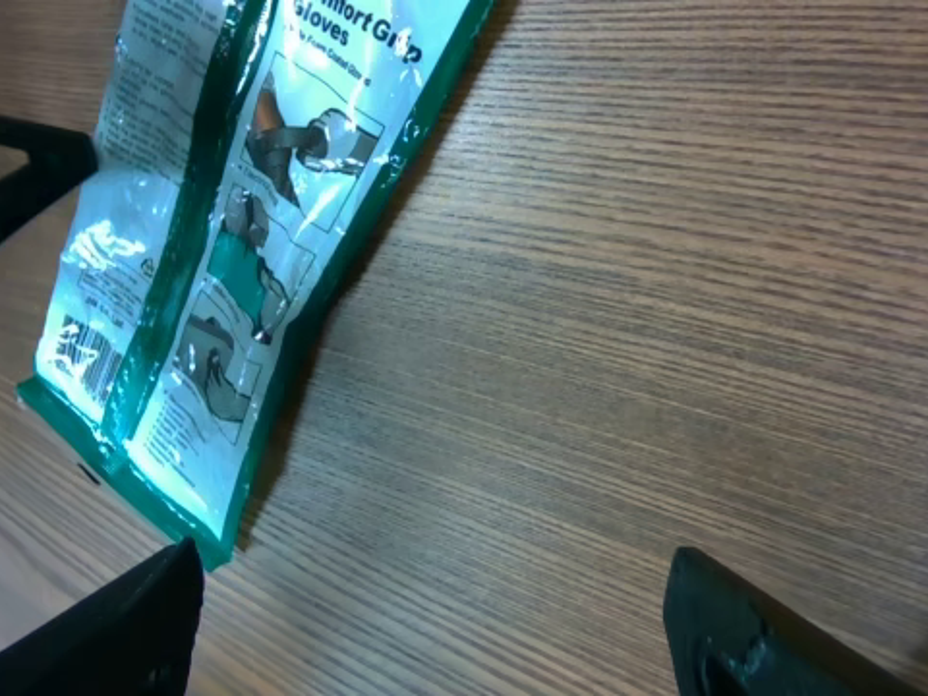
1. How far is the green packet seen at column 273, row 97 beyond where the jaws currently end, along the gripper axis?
Looks like 150 mm.
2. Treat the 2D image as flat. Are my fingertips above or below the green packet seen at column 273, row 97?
In the 2D image, the fingertips are below the green packet seen at column 273, row 97.
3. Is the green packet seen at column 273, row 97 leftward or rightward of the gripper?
Hmm, left.
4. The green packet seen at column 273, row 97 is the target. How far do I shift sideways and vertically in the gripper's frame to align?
Move the gripper 54 mm to the left and 60 mm up.
